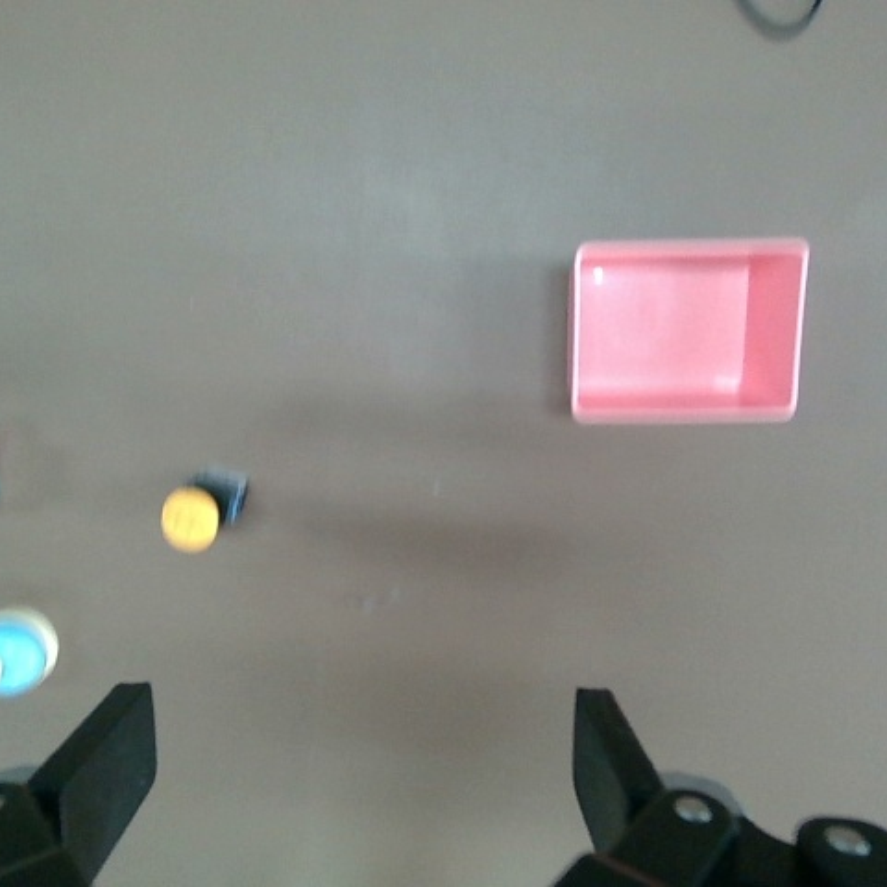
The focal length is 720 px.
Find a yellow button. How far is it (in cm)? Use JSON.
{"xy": [189, 518], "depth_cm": 47.6}
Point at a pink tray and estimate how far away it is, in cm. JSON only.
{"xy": [682, 324], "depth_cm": 51.3}
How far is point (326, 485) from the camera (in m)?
0.551
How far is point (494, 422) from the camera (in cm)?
53.6
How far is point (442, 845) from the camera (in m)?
0.608
